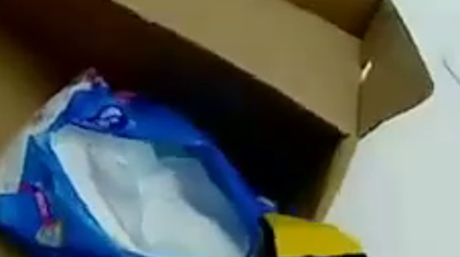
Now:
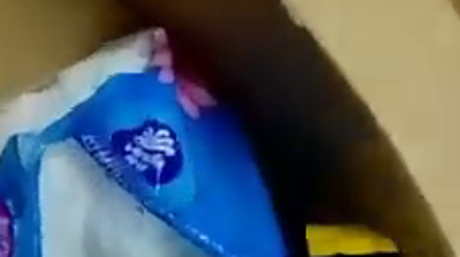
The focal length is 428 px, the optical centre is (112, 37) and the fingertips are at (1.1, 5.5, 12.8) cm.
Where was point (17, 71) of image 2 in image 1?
[10, 125]
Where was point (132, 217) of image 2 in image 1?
[116, 148]
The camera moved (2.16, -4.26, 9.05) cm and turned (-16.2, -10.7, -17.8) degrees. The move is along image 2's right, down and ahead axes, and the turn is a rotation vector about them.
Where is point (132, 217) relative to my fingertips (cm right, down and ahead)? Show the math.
Same point in image 1: (116, 148)
Lens distortion: large, but it has little effect on this depth
Without the rotation = (116, 148) rotated by (16.2, 10.7, 17.8) degrees = (180, 35)
Parallax in y = 35 − 217 = -182 px
Pixels from centre = 35 − 37 = -2 px
Depth = (focal length × move down − pixels from centre × move ahead) / parallax = (428 × (-4.26) − (-2) × 9.05) / (-182) = (-1823.28 − (-18.1)) / (-182) = -1805.18 / (-182) = 9.9 cm
Right of the camera ≈ 0.5 cm
Down from the camera ≈ 4.5 cm
From the fingertips = (right, down, depth) − fingertips = (0.5, 4.5, 9.9) − (1.1, 5.5, 12.8) = (-0.6, -1.0, -2.9) cm
If I closed now, would that point be between the fingertips? maybe
